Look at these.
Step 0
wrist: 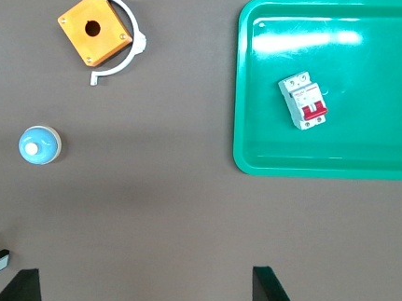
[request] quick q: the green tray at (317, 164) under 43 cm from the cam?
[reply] No.
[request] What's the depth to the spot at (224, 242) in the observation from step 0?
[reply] About 61.2 cm.
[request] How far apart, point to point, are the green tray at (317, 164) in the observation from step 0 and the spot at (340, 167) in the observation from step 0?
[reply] About 3.4 cm.
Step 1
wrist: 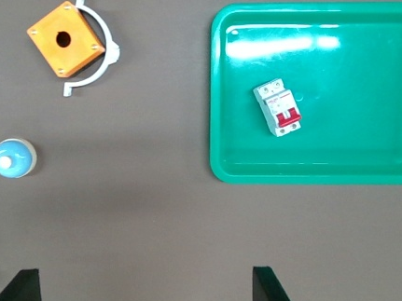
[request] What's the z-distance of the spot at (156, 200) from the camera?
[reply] About 58.4 cm.
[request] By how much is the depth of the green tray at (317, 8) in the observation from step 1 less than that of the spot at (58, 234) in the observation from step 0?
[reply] 8.6 cm.
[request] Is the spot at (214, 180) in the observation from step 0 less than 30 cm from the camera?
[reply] No.
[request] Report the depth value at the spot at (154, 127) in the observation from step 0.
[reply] About 57.2 cm.
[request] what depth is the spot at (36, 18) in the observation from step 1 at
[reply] About 52.2 cm.
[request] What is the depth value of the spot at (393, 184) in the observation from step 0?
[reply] About 59.7 cm.
